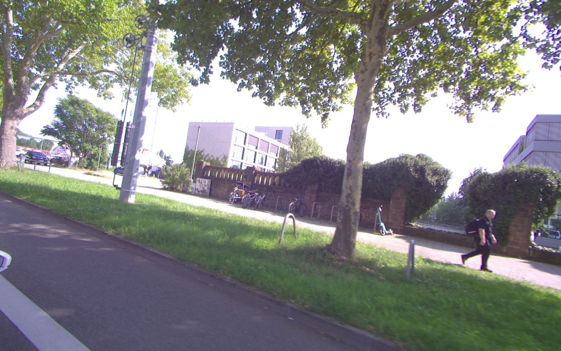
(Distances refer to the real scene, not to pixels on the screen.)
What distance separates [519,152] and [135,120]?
2252 inches

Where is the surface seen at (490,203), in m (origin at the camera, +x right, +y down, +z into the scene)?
(9.21, 0.84, 12.76)

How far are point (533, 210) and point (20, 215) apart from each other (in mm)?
16567

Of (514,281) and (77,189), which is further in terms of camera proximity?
(77,189)

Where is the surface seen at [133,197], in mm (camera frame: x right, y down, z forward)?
(-5490, 493, 10652)

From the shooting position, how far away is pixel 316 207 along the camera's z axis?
16382mm

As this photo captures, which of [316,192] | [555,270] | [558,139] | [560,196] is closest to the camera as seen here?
[555,270]

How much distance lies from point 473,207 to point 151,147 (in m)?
62.5

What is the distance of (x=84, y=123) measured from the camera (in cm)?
4188

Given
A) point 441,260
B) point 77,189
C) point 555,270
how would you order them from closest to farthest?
point 441,260 < point 555,270 < point 77,189

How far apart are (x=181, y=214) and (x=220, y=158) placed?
56.5 metres

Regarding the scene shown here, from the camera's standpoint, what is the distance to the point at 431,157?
1446cm

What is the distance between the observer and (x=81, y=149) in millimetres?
39226

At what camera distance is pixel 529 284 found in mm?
6447

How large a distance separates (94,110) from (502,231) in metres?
44.3

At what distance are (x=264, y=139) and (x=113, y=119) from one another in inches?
1522

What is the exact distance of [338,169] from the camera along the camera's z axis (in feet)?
51.6

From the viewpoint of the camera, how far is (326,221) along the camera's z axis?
578 inches

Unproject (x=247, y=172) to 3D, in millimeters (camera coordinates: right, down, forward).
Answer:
(-2257, -707, 19124)

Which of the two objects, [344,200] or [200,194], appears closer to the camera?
[344,200]

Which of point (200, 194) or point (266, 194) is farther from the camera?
point (200, 194)

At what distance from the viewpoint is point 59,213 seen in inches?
262

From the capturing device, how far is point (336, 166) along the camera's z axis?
15.8 m
